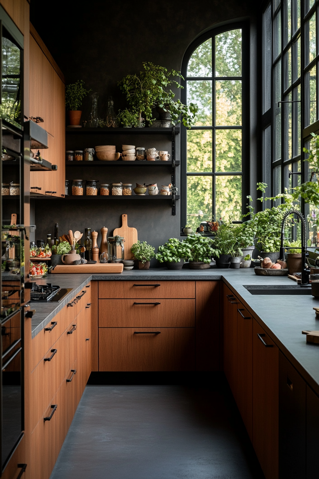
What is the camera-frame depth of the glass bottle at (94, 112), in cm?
415.2
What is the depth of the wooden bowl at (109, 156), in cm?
408.2
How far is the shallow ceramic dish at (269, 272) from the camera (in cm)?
347.9
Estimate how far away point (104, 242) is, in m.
4.266
